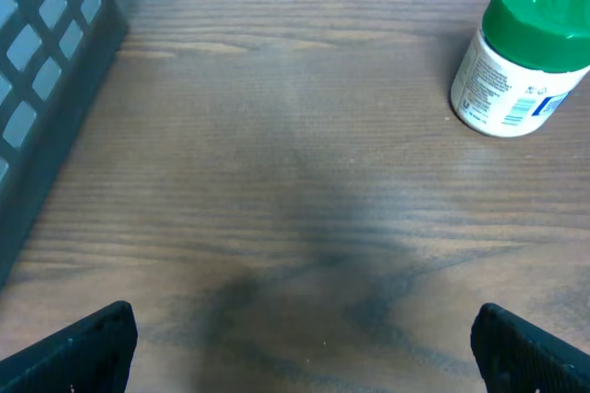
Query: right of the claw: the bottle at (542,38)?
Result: yes
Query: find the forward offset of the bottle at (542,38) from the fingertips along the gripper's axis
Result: 0.125 m
